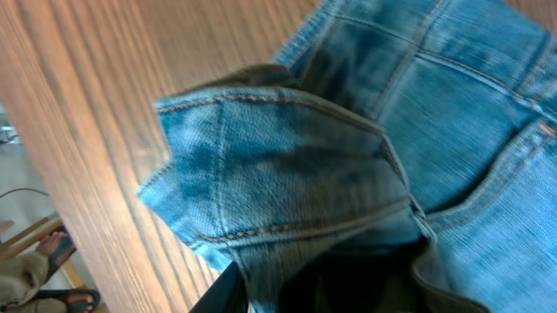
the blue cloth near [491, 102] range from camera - 13 centimeters
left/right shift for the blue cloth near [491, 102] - right by 9 centimeters
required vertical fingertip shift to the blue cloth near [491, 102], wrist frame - up by 4 centimeters
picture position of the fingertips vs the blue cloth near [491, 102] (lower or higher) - lower
